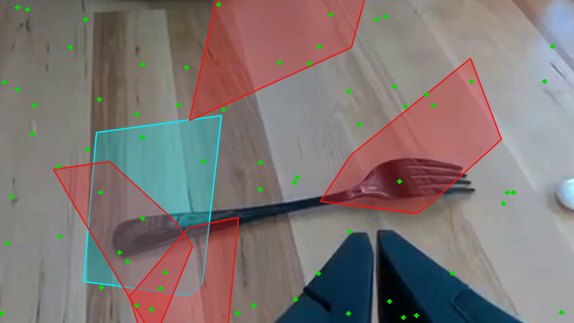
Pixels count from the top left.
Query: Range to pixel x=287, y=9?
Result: About 32.8 cm.
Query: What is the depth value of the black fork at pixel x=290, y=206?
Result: About 22.1 cm.
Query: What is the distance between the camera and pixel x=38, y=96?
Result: About 25.9 cm.
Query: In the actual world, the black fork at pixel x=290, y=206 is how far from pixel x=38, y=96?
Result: About 14.9 cm.
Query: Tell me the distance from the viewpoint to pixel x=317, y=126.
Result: About 25.9 cm.
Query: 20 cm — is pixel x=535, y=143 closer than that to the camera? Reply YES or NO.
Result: NO.
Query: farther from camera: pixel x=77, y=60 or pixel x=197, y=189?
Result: Pixel x=77, y=60.
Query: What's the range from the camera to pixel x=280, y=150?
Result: About 24.6 cm.
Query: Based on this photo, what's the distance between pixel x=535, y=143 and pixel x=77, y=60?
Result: About 27.1 cm.
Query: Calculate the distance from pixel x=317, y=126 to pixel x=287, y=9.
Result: About 11.3 cm.
